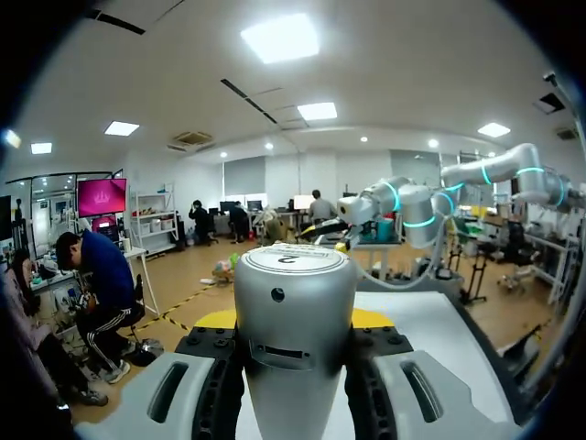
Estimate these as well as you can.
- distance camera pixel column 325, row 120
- ~332 cm
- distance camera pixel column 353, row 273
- ~8 cm
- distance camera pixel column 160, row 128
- ~260 cm
